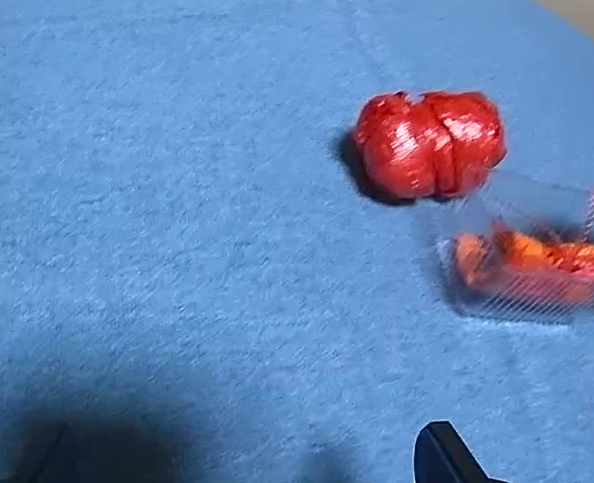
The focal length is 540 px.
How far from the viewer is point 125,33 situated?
300 mm

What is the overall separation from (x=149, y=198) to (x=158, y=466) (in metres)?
0.112

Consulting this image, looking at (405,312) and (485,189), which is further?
(485,189)

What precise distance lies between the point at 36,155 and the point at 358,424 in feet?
0.578

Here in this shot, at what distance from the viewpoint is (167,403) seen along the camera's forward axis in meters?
0.162

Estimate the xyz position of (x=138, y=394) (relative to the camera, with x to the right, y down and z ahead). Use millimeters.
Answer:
(-50, 49, 161)

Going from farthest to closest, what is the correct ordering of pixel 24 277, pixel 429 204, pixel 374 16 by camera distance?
pixel 374 16, pixel 429 204, pixel 24 277

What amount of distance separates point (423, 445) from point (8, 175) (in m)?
0.195

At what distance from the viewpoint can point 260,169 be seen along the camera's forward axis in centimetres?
24.3

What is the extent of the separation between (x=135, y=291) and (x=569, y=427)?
18.3 cm

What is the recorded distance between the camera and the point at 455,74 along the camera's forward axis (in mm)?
362

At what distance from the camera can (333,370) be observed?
0.185 m

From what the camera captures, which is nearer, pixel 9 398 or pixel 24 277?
pixel 9 398

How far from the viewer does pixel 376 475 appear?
0.532 ft

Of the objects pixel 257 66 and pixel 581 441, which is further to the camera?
pixel 257 66

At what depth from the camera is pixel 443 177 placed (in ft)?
0.779

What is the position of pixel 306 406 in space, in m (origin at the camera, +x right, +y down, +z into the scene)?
(0.004, 0.055, 0.173)

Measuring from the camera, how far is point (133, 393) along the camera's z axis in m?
0.160

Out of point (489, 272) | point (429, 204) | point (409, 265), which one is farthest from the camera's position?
point (429, 204)

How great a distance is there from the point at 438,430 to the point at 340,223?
13.3 centimetres

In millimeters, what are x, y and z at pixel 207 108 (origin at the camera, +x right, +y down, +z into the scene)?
(-44, -69, 265)

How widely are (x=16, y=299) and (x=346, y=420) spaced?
123mm

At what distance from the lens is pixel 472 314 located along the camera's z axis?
218 mm
